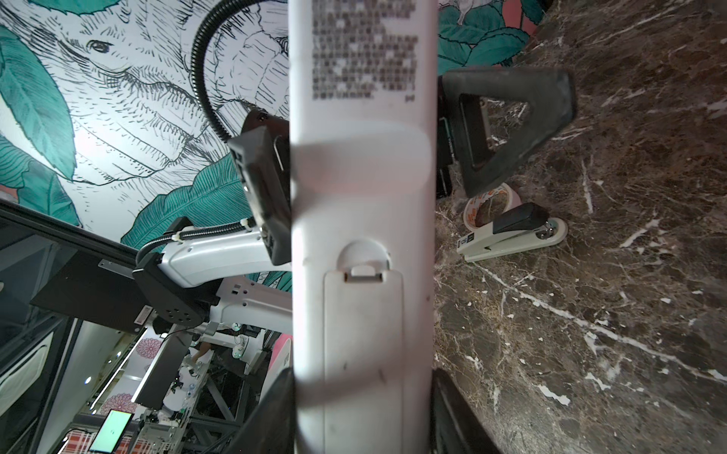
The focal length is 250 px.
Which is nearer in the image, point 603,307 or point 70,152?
point 603,307

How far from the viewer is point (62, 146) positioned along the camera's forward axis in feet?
1.70

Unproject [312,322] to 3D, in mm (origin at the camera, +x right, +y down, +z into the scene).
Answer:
(-15, 26, 80)

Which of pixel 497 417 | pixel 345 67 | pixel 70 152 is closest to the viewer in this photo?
pixel 345 67

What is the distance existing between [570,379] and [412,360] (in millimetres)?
300

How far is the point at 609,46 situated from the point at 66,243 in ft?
3.75

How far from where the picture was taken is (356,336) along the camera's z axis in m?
0.08

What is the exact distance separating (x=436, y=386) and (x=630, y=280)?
314 millimetres

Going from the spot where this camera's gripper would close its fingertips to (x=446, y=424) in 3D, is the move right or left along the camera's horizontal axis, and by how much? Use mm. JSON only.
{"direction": "right", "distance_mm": 25}

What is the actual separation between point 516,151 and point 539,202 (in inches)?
13.82

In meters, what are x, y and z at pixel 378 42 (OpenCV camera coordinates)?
(0.005, -0.053, 0.074)

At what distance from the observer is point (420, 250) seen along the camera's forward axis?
0.08 meters

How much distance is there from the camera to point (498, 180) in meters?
0.12

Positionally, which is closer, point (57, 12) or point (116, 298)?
point (57, 12)

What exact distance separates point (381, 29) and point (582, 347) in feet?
1.14

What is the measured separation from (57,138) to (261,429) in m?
0.77

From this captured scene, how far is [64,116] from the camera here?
500 mm

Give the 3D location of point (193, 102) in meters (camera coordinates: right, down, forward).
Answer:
(-0.348, -0.260, 0.529)

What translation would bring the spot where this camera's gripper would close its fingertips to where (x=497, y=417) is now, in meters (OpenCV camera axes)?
(0.169, 0.158, 0.218)

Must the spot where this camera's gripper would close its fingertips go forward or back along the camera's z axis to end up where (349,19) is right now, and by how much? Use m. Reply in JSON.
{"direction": "back", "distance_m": 0.021}

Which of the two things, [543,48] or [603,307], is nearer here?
[603,307]

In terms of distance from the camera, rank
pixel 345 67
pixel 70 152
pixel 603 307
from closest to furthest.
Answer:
pixel 345 67
pixel 603 307
pixel 70 152

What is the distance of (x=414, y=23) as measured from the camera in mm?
74

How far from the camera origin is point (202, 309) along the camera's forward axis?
35.1 cm

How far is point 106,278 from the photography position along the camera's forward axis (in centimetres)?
67.4

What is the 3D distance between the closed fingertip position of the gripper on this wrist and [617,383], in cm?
29.6

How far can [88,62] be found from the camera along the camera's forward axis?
47.5cm
